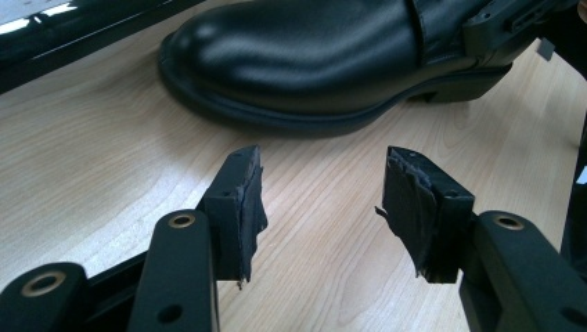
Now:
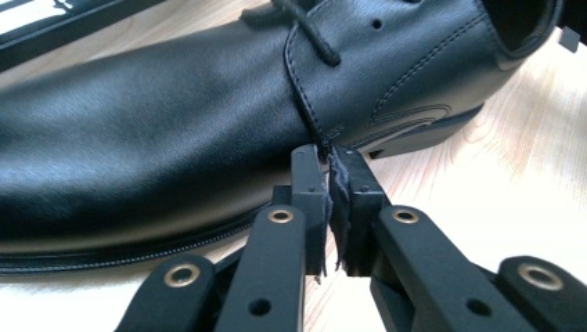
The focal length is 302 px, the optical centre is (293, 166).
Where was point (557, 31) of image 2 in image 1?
[536, 41]
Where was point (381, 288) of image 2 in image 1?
on the gripper
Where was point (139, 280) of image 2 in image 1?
hidden
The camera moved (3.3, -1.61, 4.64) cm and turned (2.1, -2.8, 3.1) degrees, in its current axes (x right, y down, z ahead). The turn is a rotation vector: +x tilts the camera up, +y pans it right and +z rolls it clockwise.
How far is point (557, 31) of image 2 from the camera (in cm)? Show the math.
Same point in image 1: (536, 41)
Lens distortion: small
Without the rotation = (536, 41) rotated by (-2.1, 2.8, -3.1) degrees = (550, 35)
Shift in x = 550 - 557 = -7 px, too small to triangulate
Depth: about 35.4 cm
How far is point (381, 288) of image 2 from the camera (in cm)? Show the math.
Same point in image 1: it moves with the camera, so can't triangulate
Depth: about 7.2 cm
